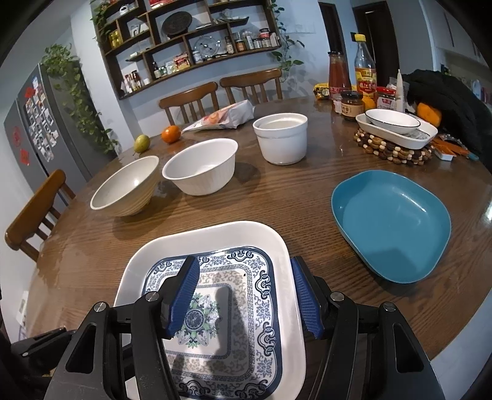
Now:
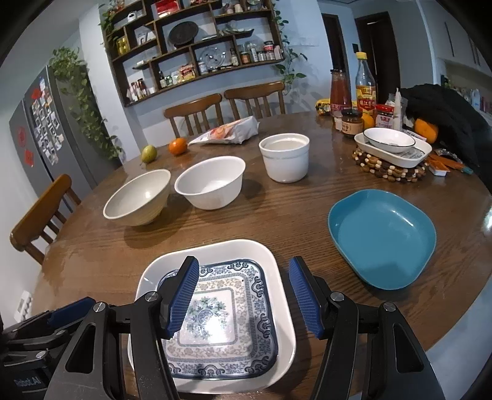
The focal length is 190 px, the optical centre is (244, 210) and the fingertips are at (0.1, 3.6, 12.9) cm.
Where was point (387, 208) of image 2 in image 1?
[395, 191]
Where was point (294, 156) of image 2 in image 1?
[291, 134]
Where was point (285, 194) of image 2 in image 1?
[282, 176]
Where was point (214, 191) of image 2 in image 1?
[203, 174]
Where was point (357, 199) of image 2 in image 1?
[361, 180]
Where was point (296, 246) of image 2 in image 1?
[295, 233]
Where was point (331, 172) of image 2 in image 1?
[331, 153]
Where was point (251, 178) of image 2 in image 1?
[245, 162]
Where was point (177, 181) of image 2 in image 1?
[166, 166]
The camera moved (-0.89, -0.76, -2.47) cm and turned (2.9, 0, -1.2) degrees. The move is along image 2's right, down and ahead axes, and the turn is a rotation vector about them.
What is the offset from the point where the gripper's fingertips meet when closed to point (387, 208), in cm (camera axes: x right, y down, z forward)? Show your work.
In image 1: (395, 191)
Lens distortion: too large to triangulate
Estimated depth: about 19.5 cm
Right of the camera: about 18.6 cm
Down from the camera: about -0.2 cm
From the fingertips = (right, down, depth) - fingertips = (18.6, -0.2, 19.5) - (0.1, 3.6, 12.9) = (18.5, -3.8, 6.6) cm
Between the fingers? no
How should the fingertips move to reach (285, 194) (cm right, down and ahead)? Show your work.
In image 1: (282, 176)
Lens distortion: small
With the camera's turn undone = (282, 176) rotated by (-2.9, 0, 1.2) degrees = (282, 187)
Parallax in y = 187 - 194 = -7 px, too small to triangulate
Estimated depth: about 28.0 cm
Right of the camera: about 6.2 cm
Down from the camera: about -2.4 cm
From the fingertips = (right, down, depth) - fingertips = (6.2, -2.4, 28.0) - (0.1, 3.6, 12.9) = (6.1, -6.0, 15.1) cm
Between the fingers? no
